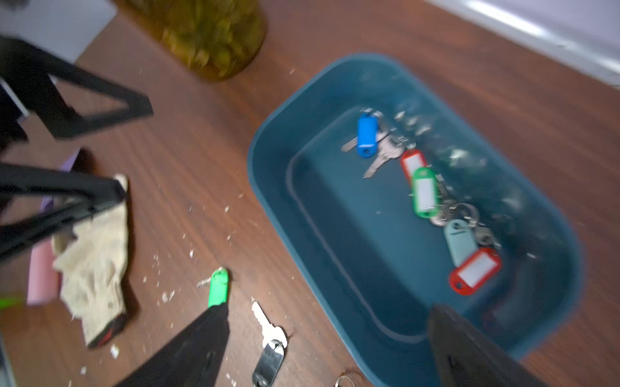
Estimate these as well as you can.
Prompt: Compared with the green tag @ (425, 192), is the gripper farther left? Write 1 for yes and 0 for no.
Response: 1

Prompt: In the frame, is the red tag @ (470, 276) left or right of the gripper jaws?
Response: right

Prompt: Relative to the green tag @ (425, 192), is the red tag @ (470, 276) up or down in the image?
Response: down

